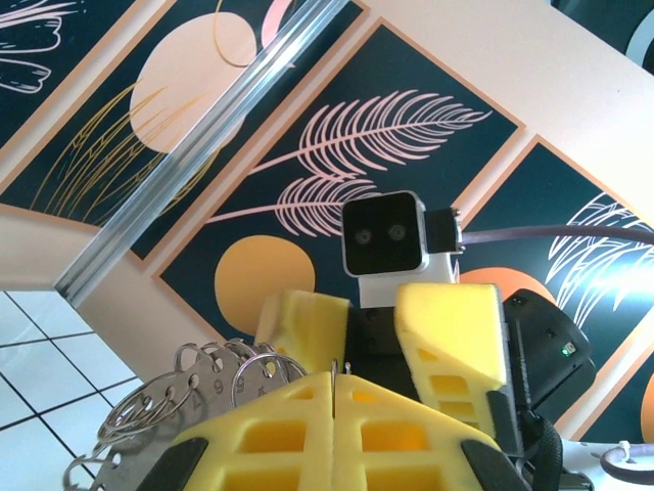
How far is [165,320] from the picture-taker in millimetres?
715

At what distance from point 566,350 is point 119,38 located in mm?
544

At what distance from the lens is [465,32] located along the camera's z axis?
28.10 inches

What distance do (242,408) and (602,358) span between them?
0.752 meters

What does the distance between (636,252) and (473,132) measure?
1.079 feet

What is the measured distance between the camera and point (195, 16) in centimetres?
53.8

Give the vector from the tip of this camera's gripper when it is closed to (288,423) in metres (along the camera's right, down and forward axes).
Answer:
(-0.008, -0.003, -0.022)

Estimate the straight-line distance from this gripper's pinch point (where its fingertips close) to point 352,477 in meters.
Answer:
0.038

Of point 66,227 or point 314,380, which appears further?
point 66,227

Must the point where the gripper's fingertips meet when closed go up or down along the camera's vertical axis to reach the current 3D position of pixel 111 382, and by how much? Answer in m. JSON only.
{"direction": "down", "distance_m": 0.154}

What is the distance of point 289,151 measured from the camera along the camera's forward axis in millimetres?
724

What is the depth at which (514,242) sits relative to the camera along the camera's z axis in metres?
0.675

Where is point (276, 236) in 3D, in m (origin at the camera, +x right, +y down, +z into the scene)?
(-0.085, -0.019, 0.713)

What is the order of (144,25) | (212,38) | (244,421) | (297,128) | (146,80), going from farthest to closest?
1. (297,128)
2. (212,38)
3. (146,80)
4. (144,25)
5. (244,421)

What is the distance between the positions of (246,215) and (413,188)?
0.971 feet

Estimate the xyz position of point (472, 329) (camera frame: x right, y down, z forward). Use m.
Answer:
(0.043, 0.024, 0.117)

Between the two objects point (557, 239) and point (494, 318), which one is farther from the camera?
point (557, 239)

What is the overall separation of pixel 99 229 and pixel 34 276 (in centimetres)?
12.1

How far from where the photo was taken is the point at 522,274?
67.0 cm

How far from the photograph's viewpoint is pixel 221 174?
731 mm

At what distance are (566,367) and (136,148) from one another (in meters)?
0.629

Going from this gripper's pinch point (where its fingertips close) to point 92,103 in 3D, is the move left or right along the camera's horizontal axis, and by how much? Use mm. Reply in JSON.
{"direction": "left", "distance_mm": 294}

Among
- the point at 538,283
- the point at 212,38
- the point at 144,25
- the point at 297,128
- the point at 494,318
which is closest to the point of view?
the point at 494,318

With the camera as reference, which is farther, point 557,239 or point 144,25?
point 557,239

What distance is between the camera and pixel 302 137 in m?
0.725

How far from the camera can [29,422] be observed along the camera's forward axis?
0.410 metres

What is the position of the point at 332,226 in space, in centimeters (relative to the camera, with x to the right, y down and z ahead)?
(1.3, -3.7, 70.6)
